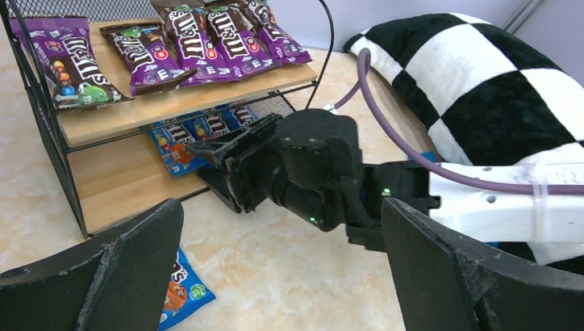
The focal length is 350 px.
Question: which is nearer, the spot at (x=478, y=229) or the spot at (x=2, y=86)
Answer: the spot at (x=478, y=229)

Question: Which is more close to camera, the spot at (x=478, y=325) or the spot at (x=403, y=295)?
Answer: the spot at (x=478, y=325)

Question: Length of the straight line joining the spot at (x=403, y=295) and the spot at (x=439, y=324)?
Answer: 1.1 inches

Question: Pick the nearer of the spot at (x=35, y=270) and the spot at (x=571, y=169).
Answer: the spot at (x=35, y=270)

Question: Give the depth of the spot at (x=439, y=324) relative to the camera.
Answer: 3.9 inches

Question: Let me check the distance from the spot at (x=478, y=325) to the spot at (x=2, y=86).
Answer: 24.3 inches

